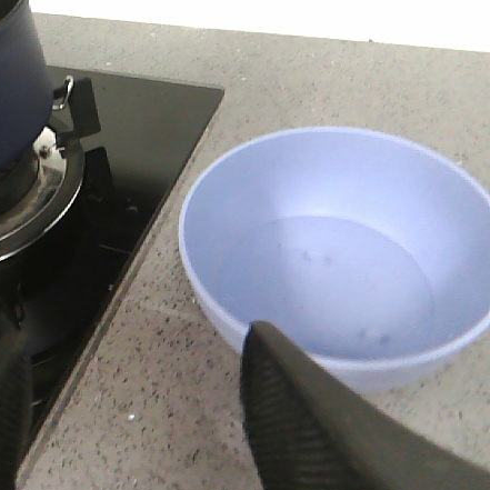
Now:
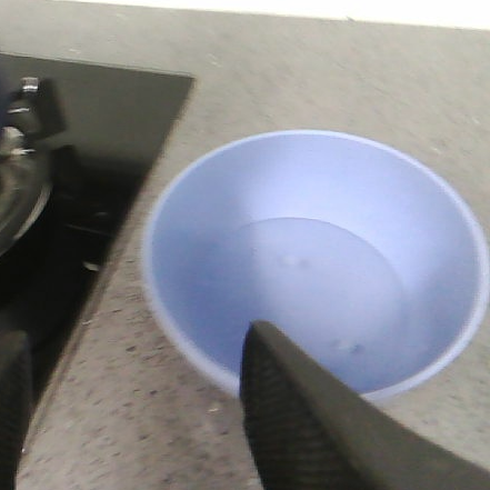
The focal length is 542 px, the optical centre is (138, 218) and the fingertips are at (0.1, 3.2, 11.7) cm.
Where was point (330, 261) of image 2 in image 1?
[356, 257]
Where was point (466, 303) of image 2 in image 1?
out of view
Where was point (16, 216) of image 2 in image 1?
[50, 206]
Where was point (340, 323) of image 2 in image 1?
[366, 314]
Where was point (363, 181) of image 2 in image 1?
[389, 179]
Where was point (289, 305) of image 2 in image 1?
[315, 296]
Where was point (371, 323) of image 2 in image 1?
[398, 315]
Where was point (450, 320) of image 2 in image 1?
[477, 306]
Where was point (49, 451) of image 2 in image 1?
[77, 422]
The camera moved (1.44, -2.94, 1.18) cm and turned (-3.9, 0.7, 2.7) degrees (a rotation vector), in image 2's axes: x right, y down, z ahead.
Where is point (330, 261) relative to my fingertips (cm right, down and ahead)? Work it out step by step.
In image 1: (356, 257)
Lens distortion: small
With the camera's turn undone = (356, 257) rotated by (3.9, -0.7, -2.7) degrees = (349, 210)
Disparity in y = 210 - 261 = -51 px
Pixels from centre = 210 - 218 = -8 px
Depth = (focal length * move down - pixels from centre * move ahead) / disparity = (542 * (-2.94) - (-8) * 1.18) / (-51) = (-1593.48 - (-9.44)) / (-51) = -1584.04 / (-51) = 31.1 cm
Right of the camera = (x - centre x) * depth / focal length = (330 - 138) * 31.1 / 542 = 11.0 cm
Down from the camera = (y - centre y) * depth / focal length = (261 - 218) * 31.1 / 542 = 2.5 cm
Offset = (right, down, depth) - fingertips = (11.0, 2.5, 31.1) - (0.1, 3.2, 11.7) = (10.9, -0.7, 19.4) cm
Would the fingertips close on that exact spot? no
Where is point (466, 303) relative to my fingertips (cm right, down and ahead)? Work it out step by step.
In image 1: out of view, so can't triangulate
Estimated depth: about 22.3 cm
Right of the camera: about 13.3 cm
Down from the camera: about 3.5 cm
Offset = (right, down, depth) - fingertips = (13.3, 3.5, 22.3) - (0.1, 3.2, 11.7) = (13.2, 0.3, 10.6) cm
Would the fingertips close on that exact spot? no
